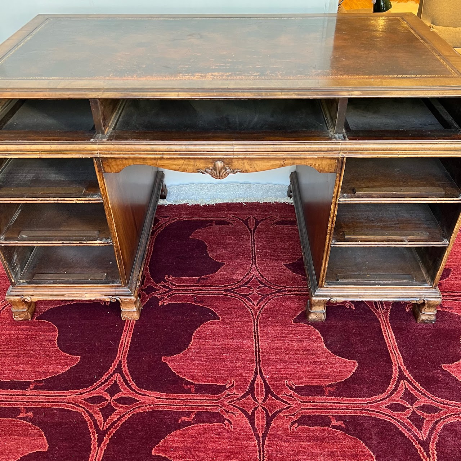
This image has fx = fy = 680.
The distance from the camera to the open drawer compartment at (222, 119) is 1.80 metres.
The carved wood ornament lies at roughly 1.74 metres from the camera.
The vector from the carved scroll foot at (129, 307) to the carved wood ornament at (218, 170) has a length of 0.54 metres.
